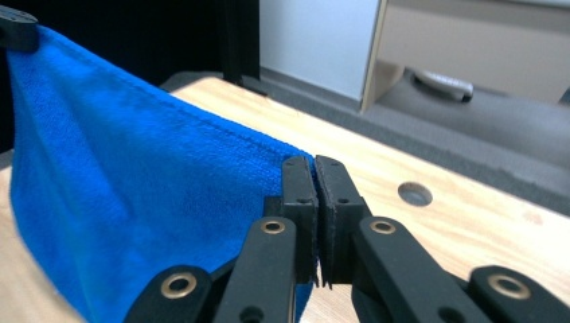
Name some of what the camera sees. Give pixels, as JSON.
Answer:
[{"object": "cloth", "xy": [135, 202]}]

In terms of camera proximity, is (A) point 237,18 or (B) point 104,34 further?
(A) point 237,18

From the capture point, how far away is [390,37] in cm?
142.1

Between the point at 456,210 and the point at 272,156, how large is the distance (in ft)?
1.318

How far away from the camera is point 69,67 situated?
210 mm

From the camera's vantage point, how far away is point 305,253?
7.9 centimetres

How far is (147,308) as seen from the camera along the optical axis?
49mm

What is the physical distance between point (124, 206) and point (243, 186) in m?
0.133

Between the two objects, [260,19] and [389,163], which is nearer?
[389,163]

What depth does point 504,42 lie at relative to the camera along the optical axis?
1.154 metres

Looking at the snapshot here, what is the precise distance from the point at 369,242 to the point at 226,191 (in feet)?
0.266

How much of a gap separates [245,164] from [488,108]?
2.061 m

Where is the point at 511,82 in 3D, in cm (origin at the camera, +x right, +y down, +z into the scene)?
(95.2, -32.8, 121.4)

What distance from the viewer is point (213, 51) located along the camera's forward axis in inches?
73.58

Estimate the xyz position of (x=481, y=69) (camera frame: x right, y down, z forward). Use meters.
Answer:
(0.855, -0.397, 1.255)

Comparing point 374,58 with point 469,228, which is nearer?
point 469,228

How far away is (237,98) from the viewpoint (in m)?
0.651

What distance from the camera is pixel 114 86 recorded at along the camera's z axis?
0.639 ft
